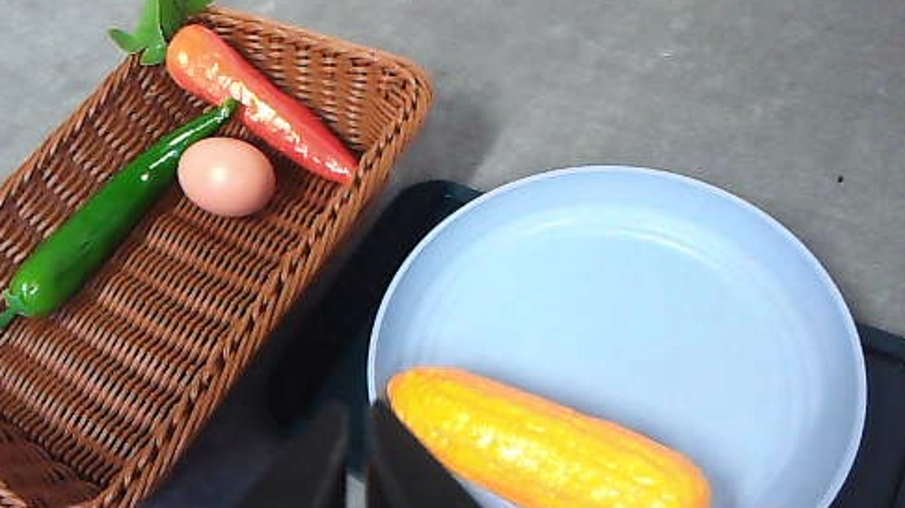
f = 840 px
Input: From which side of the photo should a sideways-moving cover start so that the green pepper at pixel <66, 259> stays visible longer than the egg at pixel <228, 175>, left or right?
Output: Right.
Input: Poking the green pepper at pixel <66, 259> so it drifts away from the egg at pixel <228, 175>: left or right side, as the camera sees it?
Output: Right.
